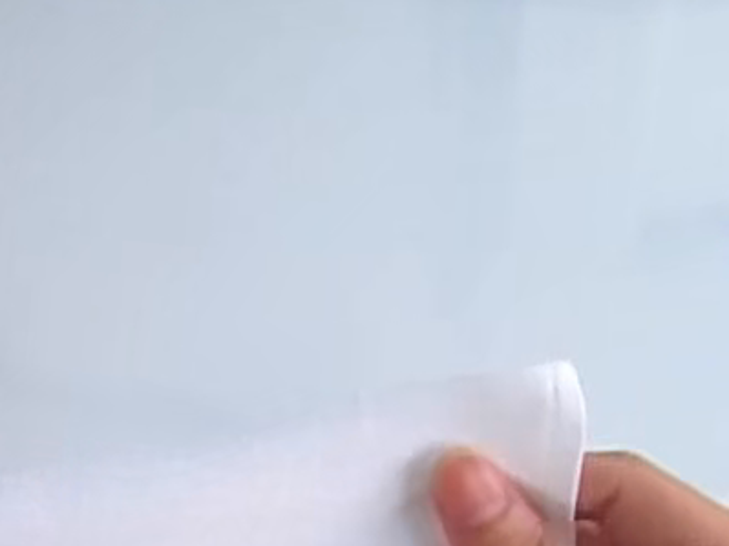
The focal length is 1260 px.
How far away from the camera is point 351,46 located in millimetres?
1628

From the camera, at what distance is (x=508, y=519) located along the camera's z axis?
277 millimetres

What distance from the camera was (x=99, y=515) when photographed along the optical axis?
0.260 meters

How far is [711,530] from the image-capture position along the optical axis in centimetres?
27.4

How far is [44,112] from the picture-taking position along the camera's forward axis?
4.534ft
